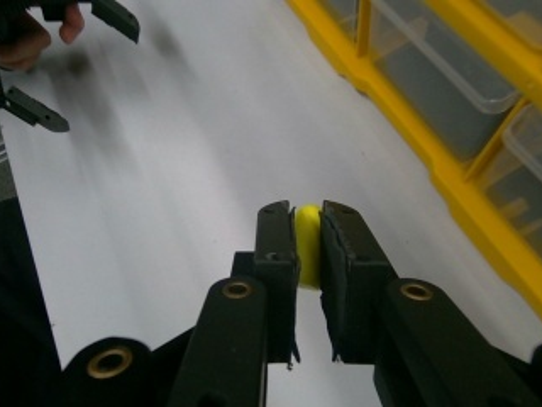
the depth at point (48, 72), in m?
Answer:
0.362 m
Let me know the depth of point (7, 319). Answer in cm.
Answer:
32.8 cm
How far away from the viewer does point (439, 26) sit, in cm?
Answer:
17.5 cm
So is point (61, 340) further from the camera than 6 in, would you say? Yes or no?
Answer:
yes
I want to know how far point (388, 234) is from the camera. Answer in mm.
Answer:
248 mm
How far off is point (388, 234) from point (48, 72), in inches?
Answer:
14.0 in
